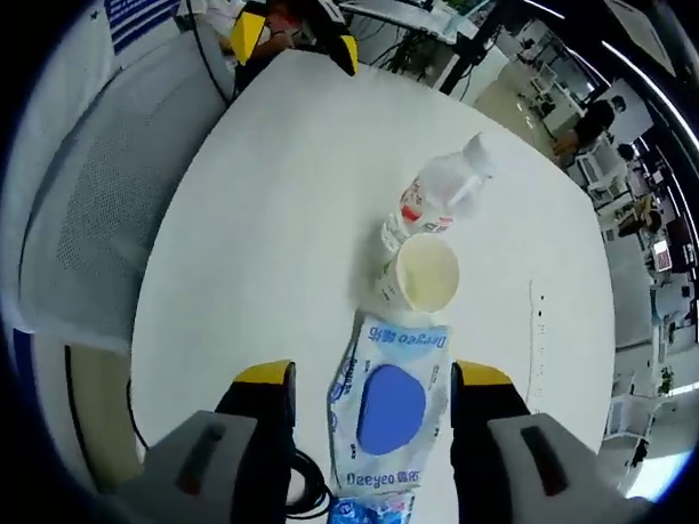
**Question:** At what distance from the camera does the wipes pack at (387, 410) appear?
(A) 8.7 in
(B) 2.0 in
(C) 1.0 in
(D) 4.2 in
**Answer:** (A) 8.7 in

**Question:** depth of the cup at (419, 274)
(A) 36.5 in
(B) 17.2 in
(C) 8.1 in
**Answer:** (C) 8.1 in

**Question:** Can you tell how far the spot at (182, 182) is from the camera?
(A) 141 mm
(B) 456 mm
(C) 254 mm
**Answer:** (C) 254 mm

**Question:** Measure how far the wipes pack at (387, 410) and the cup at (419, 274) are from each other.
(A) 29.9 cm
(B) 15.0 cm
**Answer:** (B) 15.0 cm

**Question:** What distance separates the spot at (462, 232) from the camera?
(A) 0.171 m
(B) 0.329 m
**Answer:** (B) 0.329 m

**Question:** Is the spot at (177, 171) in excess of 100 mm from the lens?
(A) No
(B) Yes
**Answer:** (B) Yes

